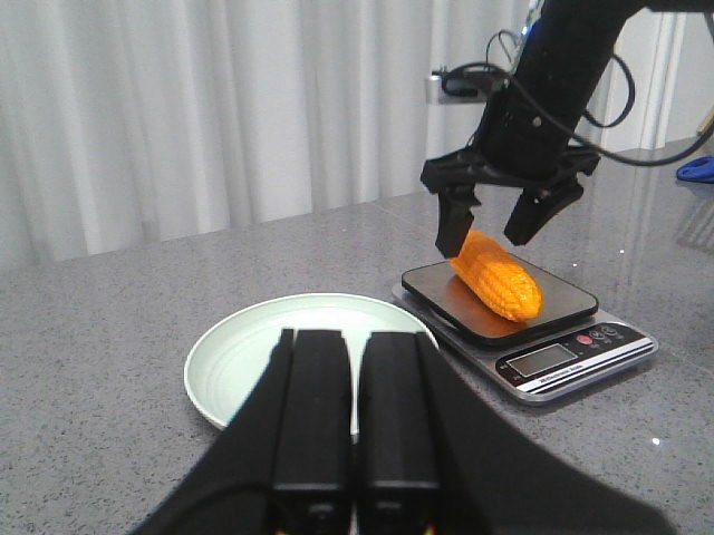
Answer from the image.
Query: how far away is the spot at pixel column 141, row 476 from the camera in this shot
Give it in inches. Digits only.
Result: 14.0
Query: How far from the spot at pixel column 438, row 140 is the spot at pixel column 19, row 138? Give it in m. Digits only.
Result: 0.603
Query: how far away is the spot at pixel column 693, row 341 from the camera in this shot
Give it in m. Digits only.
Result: 0.484
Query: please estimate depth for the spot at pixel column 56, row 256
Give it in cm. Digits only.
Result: 71.3
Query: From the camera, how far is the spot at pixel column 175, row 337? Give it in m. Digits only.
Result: 0.514
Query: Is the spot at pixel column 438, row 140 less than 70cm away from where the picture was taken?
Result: no
